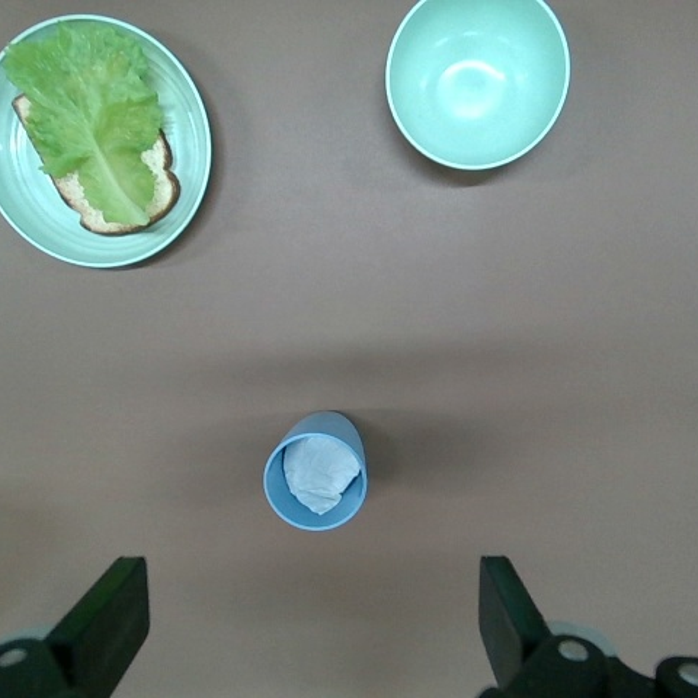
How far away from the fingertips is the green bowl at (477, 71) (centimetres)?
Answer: 42.6 centimetres
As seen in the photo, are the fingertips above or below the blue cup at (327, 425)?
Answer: below
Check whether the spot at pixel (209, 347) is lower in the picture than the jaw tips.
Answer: no
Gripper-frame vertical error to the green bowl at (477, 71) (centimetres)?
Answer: 26.5 centimetres up
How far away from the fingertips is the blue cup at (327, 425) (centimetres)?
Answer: 29.6 centimetres
